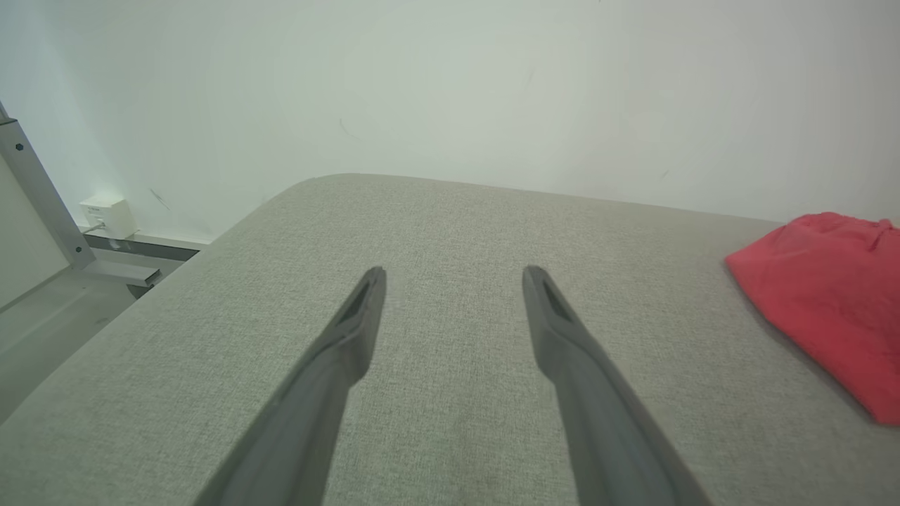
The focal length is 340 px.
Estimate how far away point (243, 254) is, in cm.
31.4
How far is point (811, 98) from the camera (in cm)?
49.6
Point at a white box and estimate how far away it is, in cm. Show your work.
Pixel: (107, 213)
Edge pixels: (98, 194), (121, 239)
Size in pixels = sqrt((121 - 98)^2 + (239 - 194)^2) = 51 px
True size: about 11.3 cm
Depth = focal length * true size / size in pixels = 340 * 11.3 / 51 = 75.3 cm
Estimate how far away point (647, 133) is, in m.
0.555
